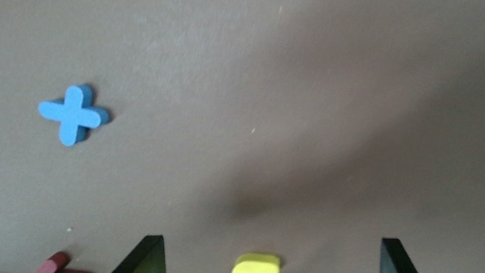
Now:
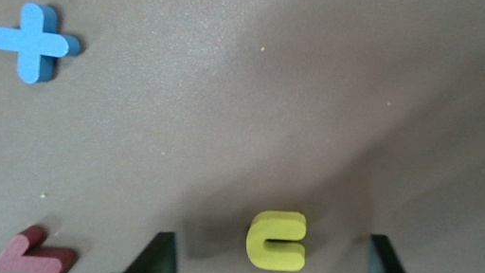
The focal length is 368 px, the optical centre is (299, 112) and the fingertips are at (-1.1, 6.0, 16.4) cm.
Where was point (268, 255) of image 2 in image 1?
out of view
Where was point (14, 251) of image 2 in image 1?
out of view
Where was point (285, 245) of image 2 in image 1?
out of view
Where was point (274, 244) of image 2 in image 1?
out of view
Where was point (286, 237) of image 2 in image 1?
out of view
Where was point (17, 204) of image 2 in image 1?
[48, 236]
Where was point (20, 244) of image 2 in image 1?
[49, 267]
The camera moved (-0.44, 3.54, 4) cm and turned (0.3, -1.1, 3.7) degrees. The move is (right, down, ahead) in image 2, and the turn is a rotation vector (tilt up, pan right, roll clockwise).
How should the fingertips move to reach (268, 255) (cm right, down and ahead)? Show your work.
Match in image 1: out of view, so can't triangulate
Depth: about 14.7 cm
Right of the camera = (x - centre x) * depth / focal length = (268 - 299) * 14.7 / 368 = -1.2 cm
Down from the camera = (y - centre y) * depth / focal length = (255 - 112) * 14.7 / 368 = 5.7 cm
From the fingertips = (right, down, depth) - fingertips = (-1.2, 5.7, 14.7) - (-1.1, 6.0, 16.4) = (-0.1, -0.3, -1.7) cm
Between the fingers? yes
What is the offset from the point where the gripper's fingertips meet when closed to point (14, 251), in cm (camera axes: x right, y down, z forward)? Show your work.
Match in image 1: out of view, so can't triangulate
Depth: about 15.3 cm
Right of the camera: about -12.0 cm
Down from the camera: about 5.9 cm
From the fingertips = (right, down, depth) - fingertips = (-12.0, 5.9, 15.3) - (-1.1, 6.0, 16.4) = (-10.9, -0.1, -1.1) cm
Between the fingers? no
